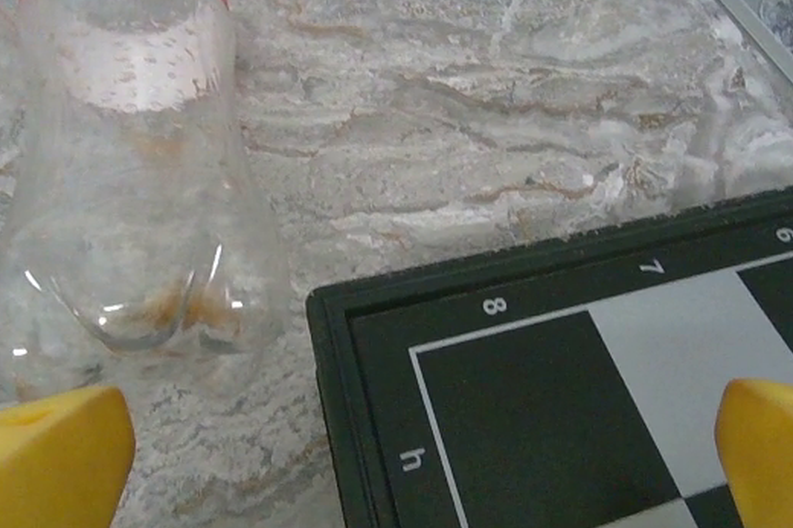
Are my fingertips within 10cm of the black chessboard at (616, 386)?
Yes
